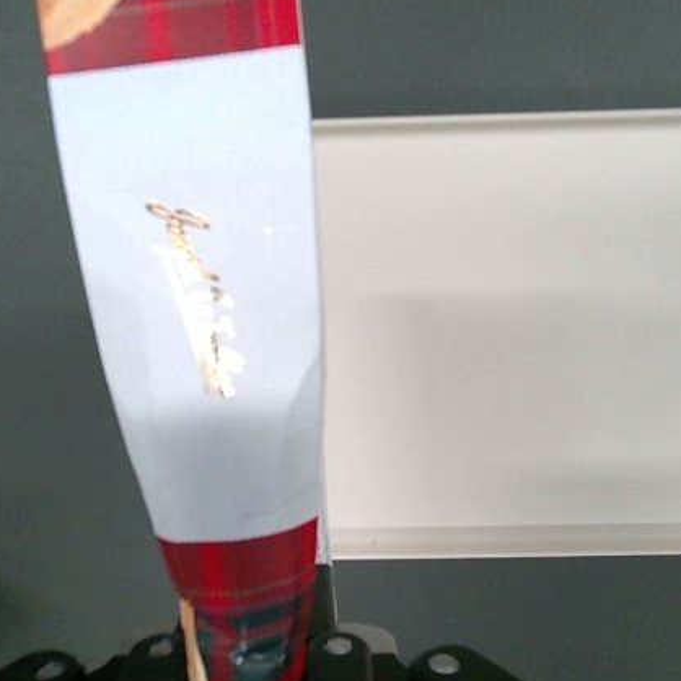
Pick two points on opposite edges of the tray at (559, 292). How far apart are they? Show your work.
Real size: about 28.2 cm
Opposite edges: (560, 114), (573, 554)
Apparent size = sqrt((573 - 560)^2 + (554 - 114)^2) = 440 px
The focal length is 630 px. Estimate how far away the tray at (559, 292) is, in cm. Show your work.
Depth = focal length * real size / apparent size = 630 * 28.2 / 440 = 40.4 cm
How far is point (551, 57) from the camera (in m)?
0.38
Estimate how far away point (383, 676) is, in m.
0.11
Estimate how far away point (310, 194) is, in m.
0.09
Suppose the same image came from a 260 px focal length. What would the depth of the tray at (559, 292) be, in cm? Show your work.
Depth = focal length * real size / apparent size = 260 * 28.2 / 440 = 16.7 cm
